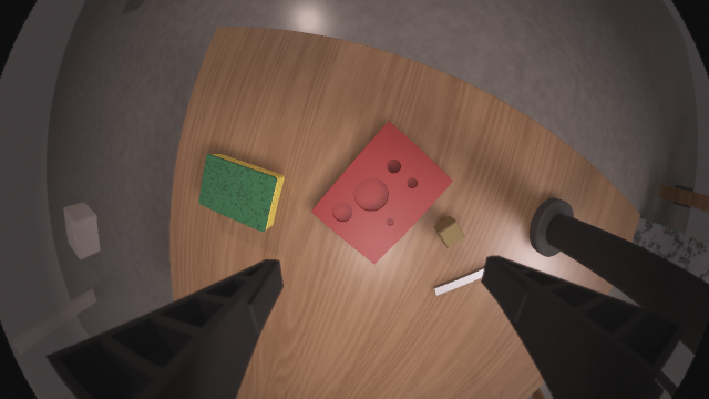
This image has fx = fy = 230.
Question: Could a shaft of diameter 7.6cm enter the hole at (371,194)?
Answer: No.

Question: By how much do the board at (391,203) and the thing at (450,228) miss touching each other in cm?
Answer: 2.5

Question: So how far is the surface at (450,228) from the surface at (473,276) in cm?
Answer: 9.7

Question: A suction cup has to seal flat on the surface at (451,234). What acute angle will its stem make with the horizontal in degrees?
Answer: 89

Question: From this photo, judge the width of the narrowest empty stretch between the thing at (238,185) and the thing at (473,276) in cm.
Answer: 23.8

